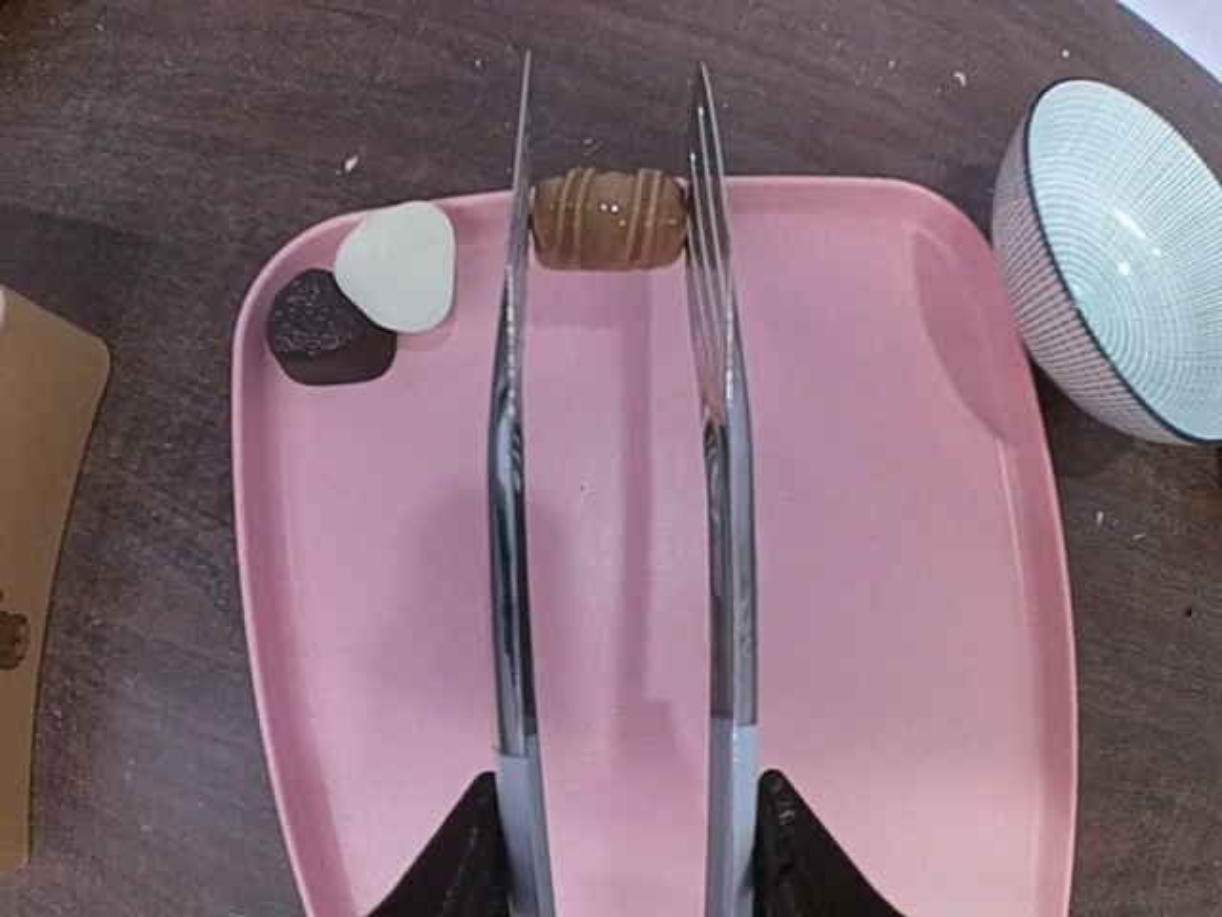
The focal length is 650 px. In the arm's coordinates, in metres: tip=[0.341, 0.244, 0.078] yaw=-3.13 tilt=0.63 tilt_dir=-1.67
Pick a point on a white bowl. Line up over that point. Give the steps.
White bowl: at (1104, 199)
Where the gripper would land: (611, 725)
Error right in the picture ≈ 0.162 m
Error up in the picture ≈ 0.147 m
Picture right, in the arm's axes = (cos(yaw), sin(yaw)) = (cos(-3.13), sin(-3.13)) = (-1.000, -0.012)
Picture up, in the arm's axes = (-sin(yaw), cos(yaw)) = (0.012, -1.000)
Move = error right × picture right + error up × picture up = 0.162 × (-1.000, -0.012) + 0.147 × (0.012, -1.000) = (-0.160, -0.149) m
New position = tip + move = (0.341, 0.244) + (-0.160, -0.149) = (0.181, 0.095) m
Distance to move = √((-0.160)² + (-0.149)²) = 0.219 m
Lined up before the move (within 0.02 m)? 0.219 ≥ 0.02, so no
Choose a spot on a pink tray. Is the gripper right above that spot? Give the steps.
Pink tray: at (919, 707)
Where the gripper would land: (611, 725)
Error right in the picture ≈ 0.086 m
Error up in the picture ≈ -0.003 m
Picture right, in the arm's axes = (cos(yaw), sin(yaw)) = (cos(-3.13), sin(-3.13)) = (-1.000, -0.012)
Picture up, in the arm's axes = (-sin(yaw), cos(yaw)) = (0.012, -1.000)
Move = error right × picture right + error up × picture up = 0.086 × (-1.000, -0.012) + (-0.003) × (0.012, -1.000) = (-0.086, 0.002) m
New position = tip + move = (0.341, 0.244) + (-0.086, 0.002) = (0.255, 0.246) m
Distance to move = √((-0.086)² + 0.002²) = 0.086 m
Lined up (within 0.02 m)? 0.086 ≥ 0.02, so no
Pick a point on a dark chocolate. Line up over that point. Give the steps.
Dark chocolate: at (325, 342)
Where the gripper would land: (611, 725)
Error right in the picture ≈ -0.069 m
Error up in the picture ≈ 0.092 m
Picture right, in the arm's axes = (cos(yaw), sin(yaw)) = (cos(-3.13), sin(-3.13)) = (-1.000, -0.012)
Picture up, in the arm's axes = (-sin(yaw), cos(yaw)) = (0.012, -1.000)
Move = error right × picture right + error up × picture up = -0.069 × (-1.000, -0.012) + 0.092 × (0.012, -1.000) = (0.070, -0.091) m
New position = tip + move = (0.341, 0.244) + (0.070, -0.091) = (0.411, 0.153) m
Distance to move = √(0.070² + (-0.091)²) = 0.115 m
Lined up before the move (within 0.02 m)? 0.115 ≥ 0.02, so no
